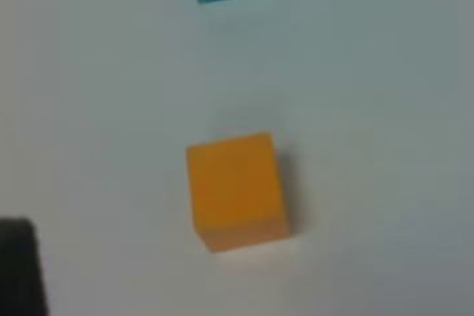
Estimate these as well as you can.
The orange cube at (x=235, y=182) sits 205 millimetres from the gripper's fingertips.
